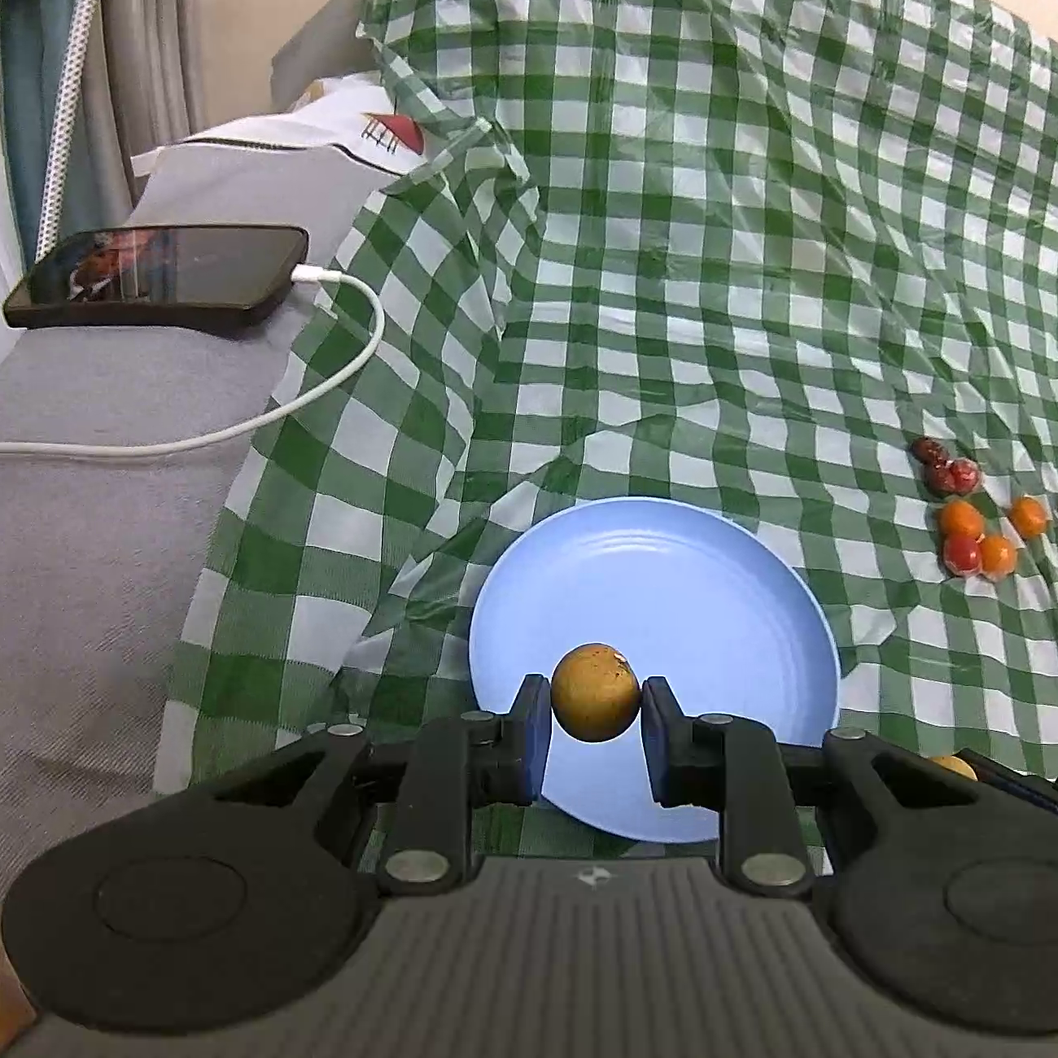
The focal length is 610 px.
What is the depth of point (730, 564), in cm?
35.9
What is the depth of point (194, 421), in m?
0.190
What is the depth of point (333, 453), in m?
0.262
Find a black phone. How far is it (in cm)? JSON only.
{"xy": [203, 277], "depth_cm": 20.8}
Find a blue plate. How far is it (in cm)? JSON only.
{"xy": [664, 582], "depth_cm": 35.0}
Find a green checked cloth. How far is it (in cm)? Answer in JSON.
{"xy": [696, 251], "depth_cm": 53.0}
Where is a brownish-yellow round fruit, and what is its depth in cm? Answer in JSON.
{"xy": [596, 688], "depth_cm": 13.7}
